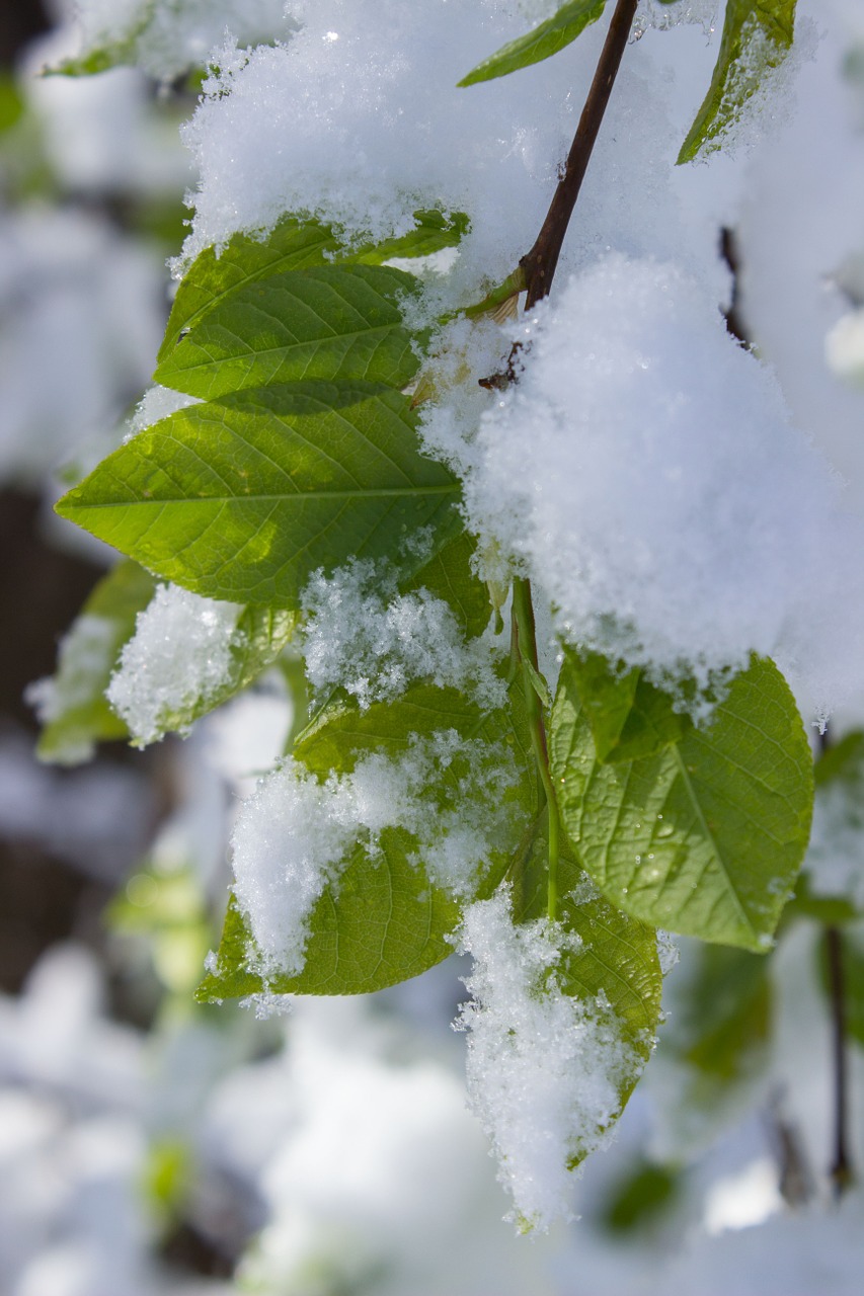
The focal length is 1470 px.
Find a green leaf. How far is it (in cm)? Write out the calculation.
Position in the image: (271, 491)
Edge pixels: (57, 510), (447, 472)
Apparent size = √((447 − 57)² + (510 − 472)²) = 392 px
Actual size ≈ 5.9 cm
Distance = focal length × actual size ÷ apparent size = 1470 × 5.9 ÷ 392 = 22.1 cm
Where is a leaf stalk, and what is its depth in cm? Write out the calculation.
Position in the image: (536, 727)
Edge pixels: (518, 577), (554, 919)
Apparent size = √((554 − 518)² + (919 − 577)²) = 344 px
Actual size ≈ 5.3 cm
Distance = focal length × actual size ÷ apparent size = 1470 × 5.3 ÷ 344 = 22.6 cm
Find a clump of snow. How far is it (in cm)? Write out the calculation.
Position in the image: (536, 1060)
Edge pixels: (504, 889), (564, 1216)
Apparent size = √((564 − 504)² + (1216 − 889)²) = 332 px
Actual size ≈ 5.0 cm
Distance = focal length × actual size ÷ apparent size = 1470 × 5.0 ÷ 332 = 22.1 cm
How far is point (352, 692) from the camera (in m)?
0.229
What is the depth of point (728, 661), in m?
0.201
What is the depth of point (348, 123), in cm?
24.1
